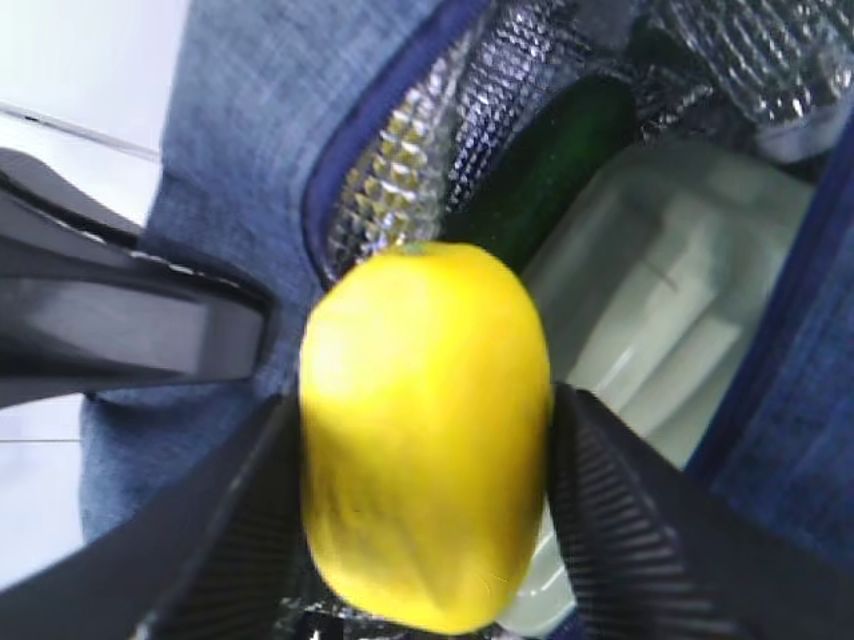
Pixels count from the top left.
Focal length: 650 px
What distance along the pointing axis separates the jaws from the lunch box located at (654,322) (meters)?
about 0.048 m

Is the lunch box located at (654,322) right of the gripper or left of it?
right

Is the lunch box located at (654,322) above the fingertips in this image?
yes

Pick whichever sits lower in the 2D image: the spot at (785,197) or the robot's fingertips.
the robot's fingertips

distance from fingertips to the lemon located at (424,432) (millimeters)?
about 21 mm

